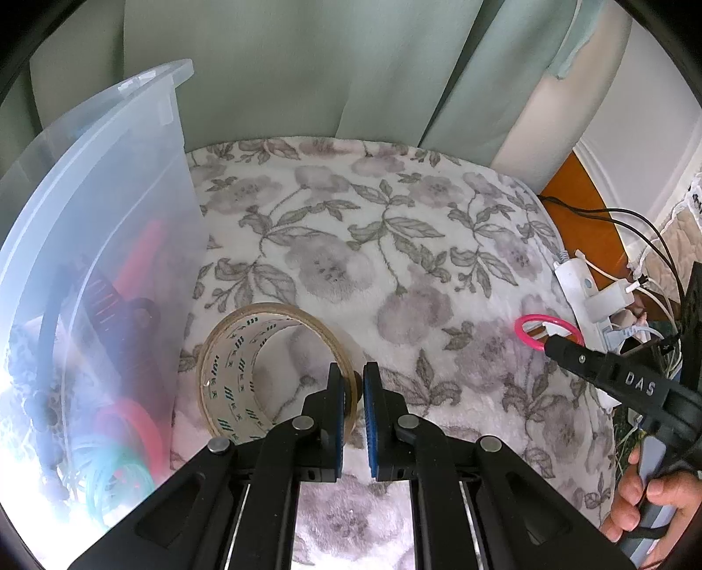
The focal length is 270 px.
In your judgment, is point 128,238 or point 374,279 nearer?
point 128,238

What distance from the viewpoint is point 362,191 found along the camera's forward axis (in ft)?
0.883

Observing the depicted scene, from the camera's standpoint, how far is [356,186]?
273 millimetres

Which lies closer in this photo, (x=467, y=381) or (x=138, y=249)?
(x=138, y=249)

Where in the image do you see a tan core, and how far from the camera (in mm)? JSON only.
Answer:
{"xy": [272, 373], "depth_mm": 177}

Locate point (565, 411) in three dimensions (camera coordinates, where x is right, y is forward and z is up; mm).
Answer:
(209, 179, -107)

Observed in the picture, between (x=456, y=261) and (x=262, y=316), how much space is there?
18.6 cm

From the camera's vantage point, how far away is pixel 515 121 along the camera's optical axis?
26.2 cm

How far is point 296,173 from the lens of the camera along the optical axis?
273mm

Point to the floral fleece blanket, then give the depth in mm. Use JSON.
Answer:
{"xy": [395, 246], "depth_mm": 240}

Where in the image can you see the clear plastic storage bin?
(110, 246)

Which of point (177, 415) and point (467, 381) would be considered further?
point (467, 381)

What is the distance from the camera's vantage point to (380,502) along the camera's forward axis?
0.143 m

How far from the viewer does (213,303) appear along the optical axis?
19.6 cm

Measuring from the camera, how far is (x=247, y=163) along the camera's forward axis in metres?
0.277

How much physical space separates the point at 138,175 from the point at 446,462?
172 mm

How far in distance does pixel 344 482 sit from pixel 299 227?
0.697 ft

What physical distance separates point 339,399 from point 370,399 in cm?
1.2

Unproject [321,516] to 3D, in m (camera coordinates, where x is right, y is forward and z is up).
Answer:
(-0.018, 0.135, -0.143)

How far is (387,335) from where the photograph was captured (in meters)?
0.200
